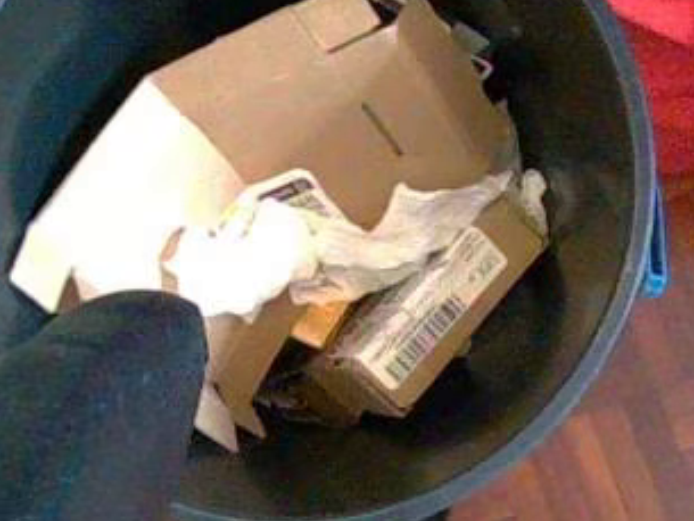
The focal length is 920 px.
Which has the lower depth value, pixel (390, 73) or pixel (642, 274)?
It looks like pixel (642, 274) is nearer.

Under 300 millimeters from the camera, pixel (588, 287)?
No

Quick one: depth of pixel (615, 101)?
Estimated at 377 millimeters.

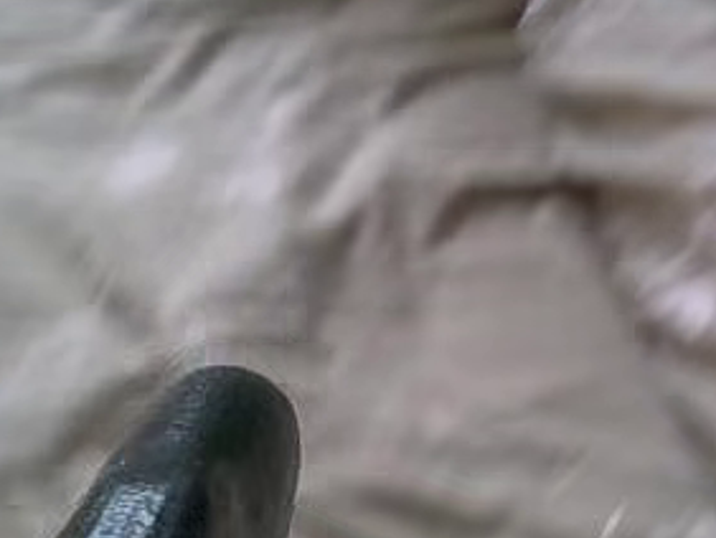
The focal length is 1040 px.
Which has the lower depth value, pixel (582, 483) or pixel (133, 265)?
It looks like pixel (582, 483) is nearer.

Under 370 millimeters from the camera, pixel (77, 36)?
No

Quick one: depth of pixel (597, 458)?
Estimated at 404 millimeters.

